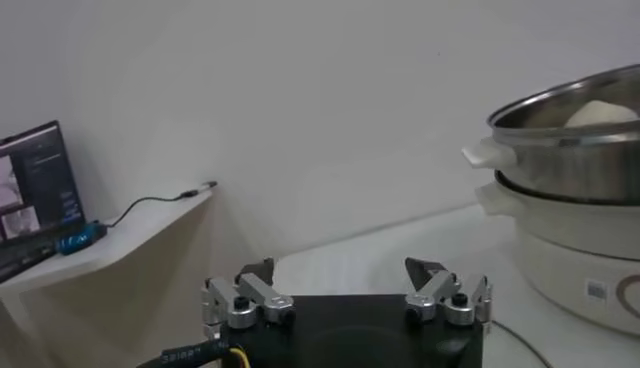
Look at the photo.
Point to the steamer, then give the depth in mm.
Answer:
(571, 130), 288 mm
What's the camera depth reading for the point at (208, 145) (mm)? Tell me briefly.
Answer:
752 mm, roughly.
